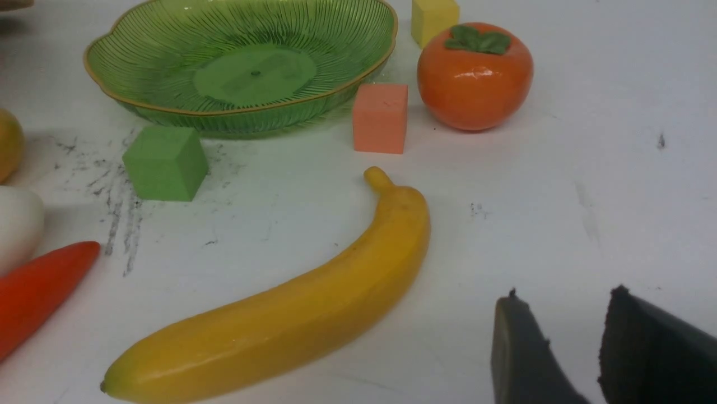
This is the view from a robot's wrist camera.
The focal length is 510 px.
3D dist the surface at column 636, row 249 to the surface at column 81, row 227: 12.9 inches
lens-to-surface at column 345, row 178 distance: 13.3 inches
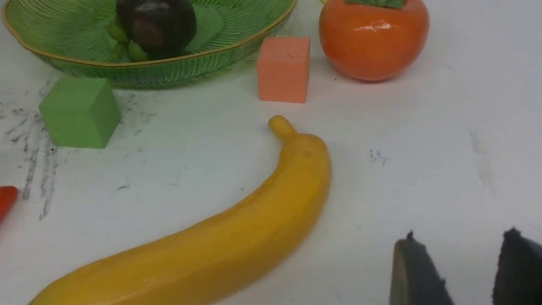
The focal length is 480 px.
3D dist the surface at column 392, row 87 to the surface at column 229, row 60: 4.9 inches
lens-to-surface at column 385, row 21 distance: 12.8 inches
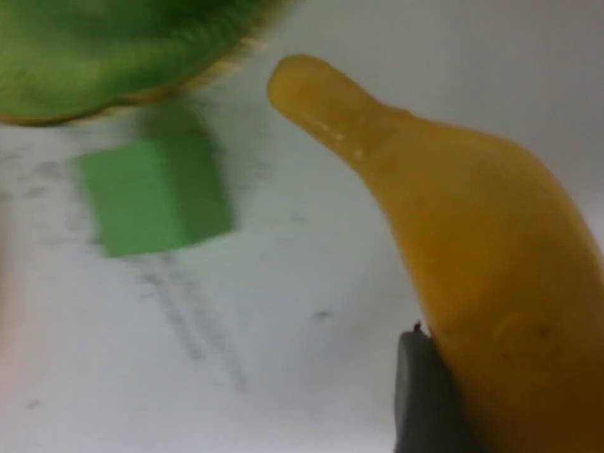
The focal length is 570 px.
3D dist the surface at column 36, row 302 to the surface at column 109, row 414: 2.3 inches
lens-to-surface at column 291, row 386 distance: 8.3 inches
